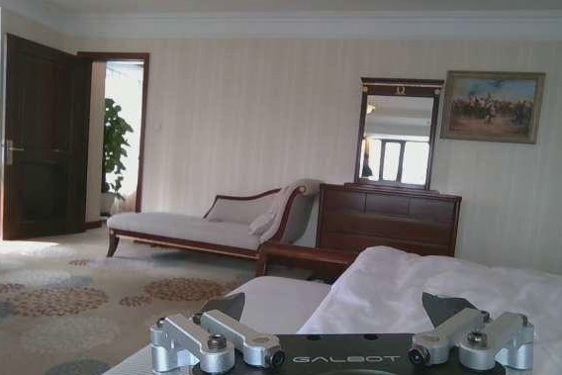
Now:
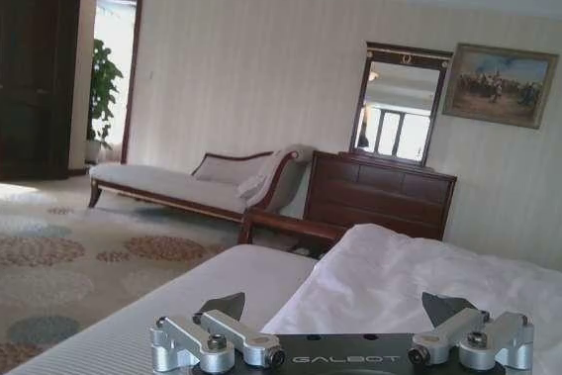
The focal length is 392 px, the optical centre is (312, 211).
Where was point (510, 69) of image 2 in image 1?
[500, 91]
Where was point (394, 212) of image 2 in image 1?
[403, 236]
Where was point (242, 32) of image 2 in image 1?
[244, 79]
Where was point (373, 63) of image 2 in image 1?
[369, 97]
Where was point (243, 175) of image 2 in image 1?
[254, 213]
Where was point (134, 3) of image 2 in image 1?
[141, 63]
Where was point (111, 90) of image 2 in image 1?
[122, 144]
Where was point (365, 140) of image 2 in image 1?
[369, 170]
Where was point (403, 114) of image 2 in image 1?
[403, 142]
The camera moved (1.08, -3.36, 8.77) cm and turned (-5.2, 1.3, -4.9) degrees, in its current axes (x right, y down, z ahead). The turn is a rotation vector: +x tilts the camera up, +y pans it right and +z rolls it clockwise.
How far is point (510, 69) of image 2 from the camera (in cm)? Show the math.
Match in image 1: (500, 91)
Lens distortion: small
Corrected for the turn = (500, 91) rotated by (5.2, -1.3, 4.9) degrees = (506, 69)
Disparity in x = 506 - 510 = -4 px, too small to triangulate
Depth ≈ 318.2 cm
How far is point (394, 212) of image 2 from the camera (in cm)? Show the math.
Match in image 1: (403, 236)
Lens distortion: small
Corrected for the turn = (403, 236) rotated by (5.2, -1.3, 4.9) degrees = (393, 208)
Disparity in y = 208 - 212 = -4 px, too small to triangulate
Depth ≈ 309.5 cm
